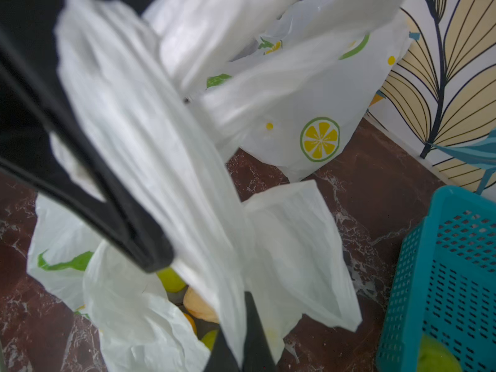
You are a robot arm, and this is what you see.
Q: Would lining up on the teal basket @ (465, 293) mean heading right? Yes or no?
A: Yes.
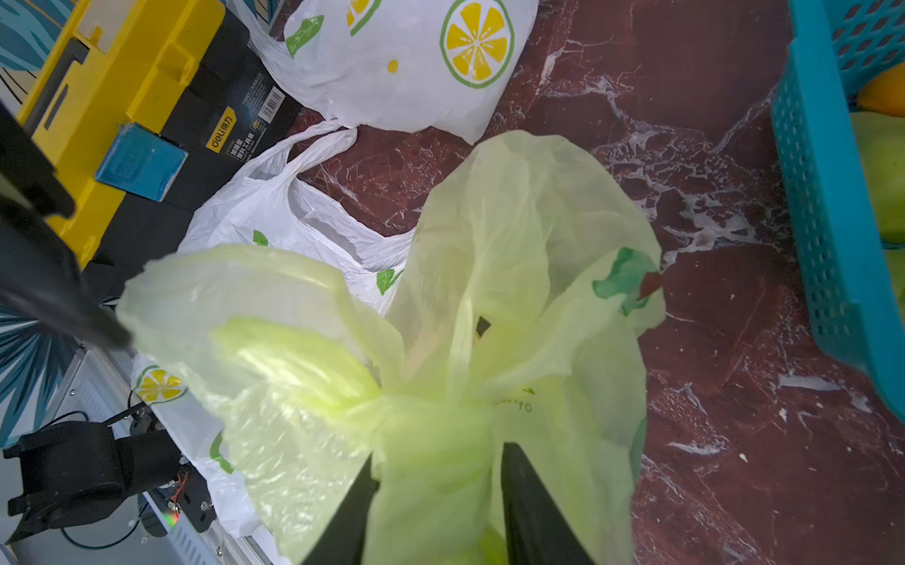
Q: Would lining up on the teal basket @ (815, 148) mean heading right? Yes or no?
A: Yes.
